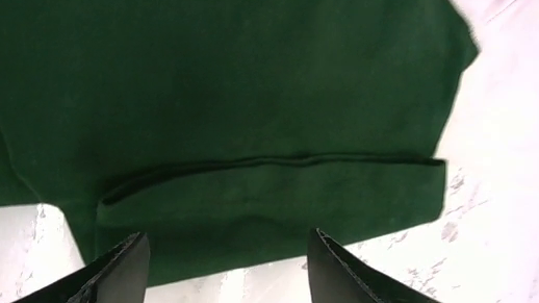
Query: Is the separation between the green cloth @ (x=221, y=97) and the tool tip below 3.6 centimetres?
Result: No.
